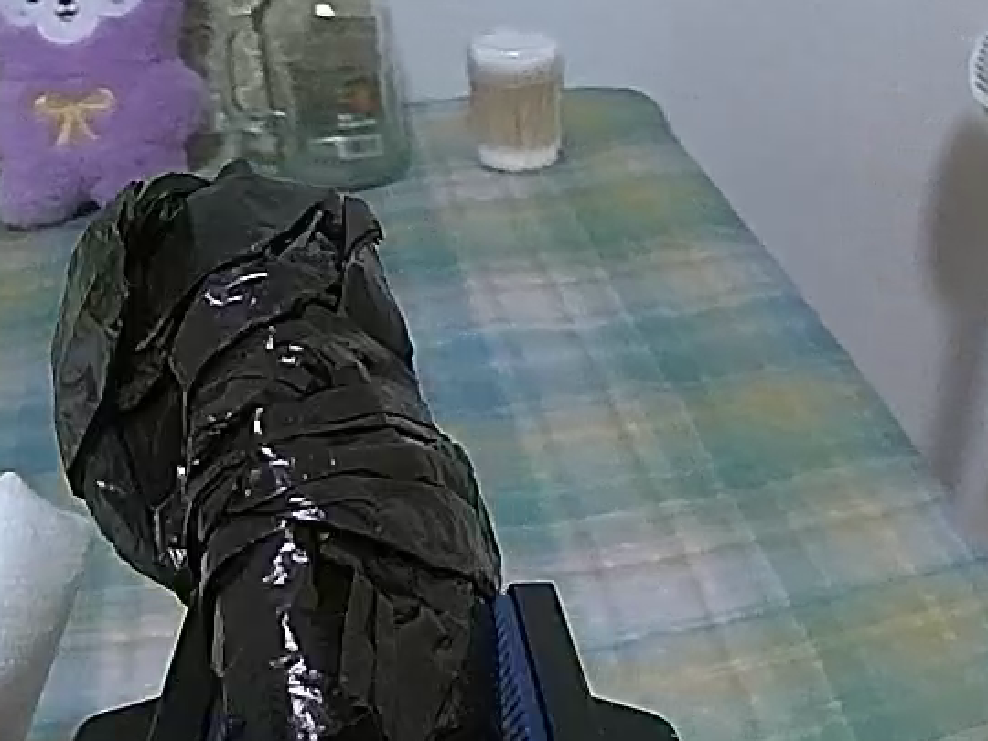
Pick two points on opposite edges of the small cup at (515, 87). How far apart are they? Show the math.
True size ≈ 8.2 cm
Edge pixels: (515, 32), (515, 171)
Apparent size = 171 - 32 = 139 px
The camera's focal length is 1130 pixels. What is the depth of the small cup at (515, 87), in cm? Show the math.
Distance from the camera = focal length * true size / apparent size = 1130 * 8.2 / 139 = 66.7 cm
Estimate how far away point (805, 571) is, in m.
0.371
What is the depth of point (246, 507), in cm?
9.9
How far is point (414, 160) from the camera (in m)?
0.688
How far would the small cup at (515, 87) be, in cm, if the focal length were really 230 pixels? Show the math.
Distance from the camera = focal length * true size / apparent size = 230 * 8.2 / 139 = 13.6 cm
